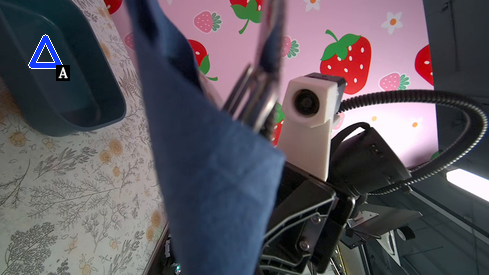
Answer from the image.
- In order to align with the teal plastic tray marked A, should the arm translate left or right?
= left
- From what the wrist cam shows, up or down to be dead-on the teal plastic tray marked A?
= up
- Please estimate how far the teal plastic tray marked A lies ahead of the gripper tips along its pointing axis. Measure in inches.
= 11.8
